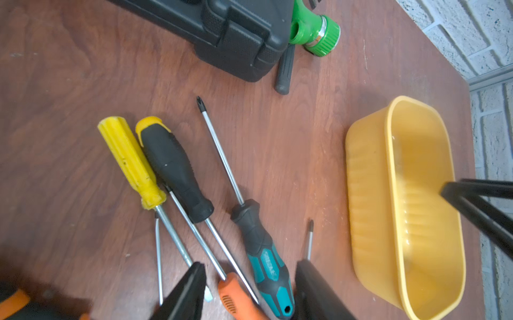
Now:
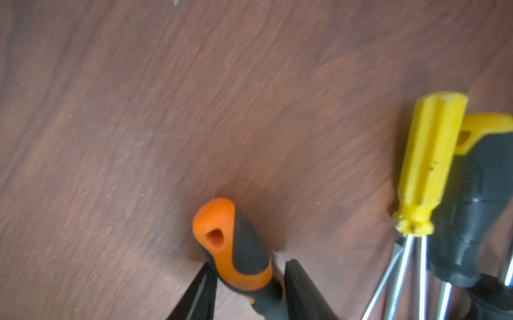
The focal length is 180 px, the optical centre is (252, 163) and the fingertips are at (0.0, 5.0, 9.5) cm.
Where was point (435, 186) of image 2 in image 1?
[137, 171]
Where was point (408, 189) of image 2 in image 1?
[127, 181]
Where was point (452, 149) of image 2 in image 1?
[132, 146]
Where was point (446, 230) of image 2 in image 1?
[172, 190]
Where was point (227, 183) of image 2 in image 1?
out of view
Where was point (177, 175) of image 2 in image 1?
out of view
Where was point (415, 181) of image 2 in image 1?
[127, 174]
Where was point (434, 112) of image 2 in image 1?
[104, 131]
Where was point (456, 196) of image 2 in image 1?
[156, 169]
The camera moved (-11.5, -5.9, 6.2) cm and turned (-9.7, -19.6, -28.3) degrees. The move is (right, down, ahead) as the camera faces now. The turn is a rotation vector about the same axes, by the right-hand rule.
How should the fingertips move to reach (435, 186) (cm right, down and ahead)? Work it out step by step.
Same point in image 1: (137, 171)
Lens distortion: small
Corrected for the turn = (137, 171) rotated by (9.7, 19.6, 28.3) degrees = (222, 106)
Parallax in x = 222 − 435 = -213 px
Pixels from centre = 222 − 252 = -30 px
Depth = (focal length × move right − pixels from centre × move ahead) ÷ parallax = (180 × (-11.5) − (-30) × 6.2) ÷ (-213) = (-2070 − (-186)) ÷ (-213) = -1884 ÷ (-213) = 8.8 cm
Right of the camera = (x − centre x) × depth ÷ focal length = (435 − 252) × 8.8 ÷ 180 = 8.9 cm
Down from the camera = (y − centre y) × depth ÷ focal length = (186 − 163) × 8.8 ÷ 180 = 1.1 cm
From the fingertips = (right, down, depth) − fingertips = (8.9, 1.1, 8.8) − (0.0, 5.0, 9.5) = (8.9, -3.9, -0.7) cm
Between the fingers? no
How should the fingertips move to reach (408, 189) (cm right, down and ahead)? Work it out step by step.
Same point in image 1: (127, 181)
Lens distortion: small
Corrected for the turn = (127, 181) rotated by (9.7, 19.6, 28.3) degrees = (212, 111)
Parallax in x = 212 − 408 = -196 px
Pixels from centre = 212 − 252 = -40 px
Depth = (focal length × move right − pixels from centre × move ahead) ÷ parallax = (180 × (-11.5) − (-40) × 6.2) ÷ (-196) = (-2070 − (-248)) ÷ (-196) = -1822 ÷ (-196) = 9.3 cm
Right of the camera ≈ 8.1 cm
Down from the camera ≈ 1.2 cm
From the fingertips = (right, down, depth) − fingertips = (8.1, 1.2, 9.3) − (0.0, 5.0, 9.5) = (8.1, -3.8, -0.2) cm
Between the fingers? no
